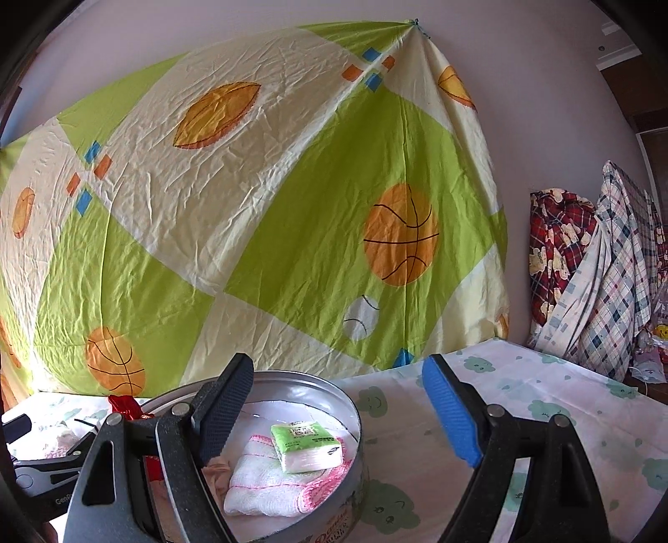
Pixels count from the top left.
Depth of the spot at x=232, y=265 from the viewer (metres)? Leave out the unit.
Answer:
0.351
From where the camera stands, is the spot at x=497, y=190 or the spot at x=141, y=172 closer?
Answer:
spot at x=141, y=172
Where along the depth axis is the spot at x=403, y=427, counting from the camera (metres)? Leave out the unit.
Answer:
0.261
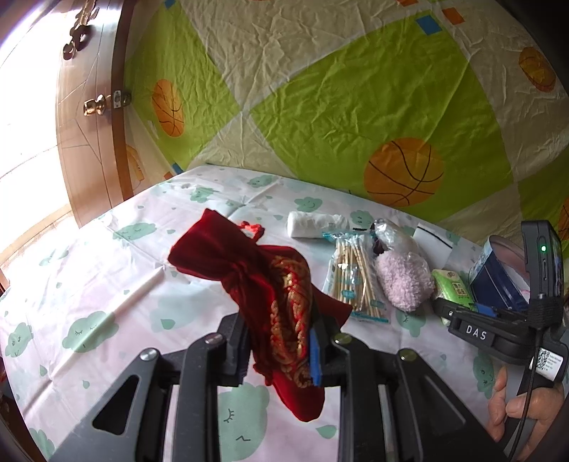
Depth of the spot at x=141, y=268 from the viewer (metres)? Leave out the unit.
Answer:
0.208
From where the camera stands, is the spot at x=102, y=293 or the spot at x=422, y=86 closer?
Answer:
spot at x=102, y=293
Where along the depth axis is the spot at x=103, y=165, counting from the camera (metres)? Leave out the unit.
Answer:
0.517
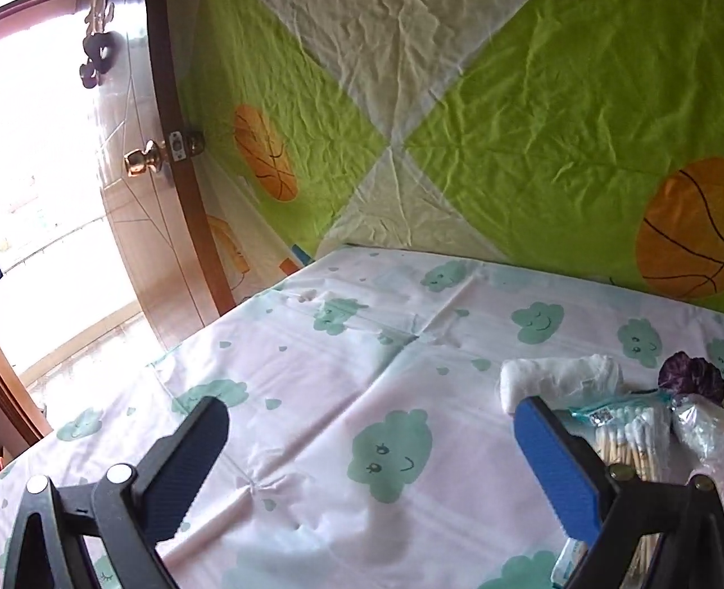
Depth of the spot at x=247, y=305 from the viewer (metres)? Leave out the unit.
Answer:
0.376
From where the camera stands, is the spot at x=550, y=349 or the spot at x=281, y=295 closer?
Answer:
spot at x=550, y=349
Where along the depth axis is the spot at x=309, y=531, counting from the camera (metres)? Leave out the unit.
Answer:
0.145
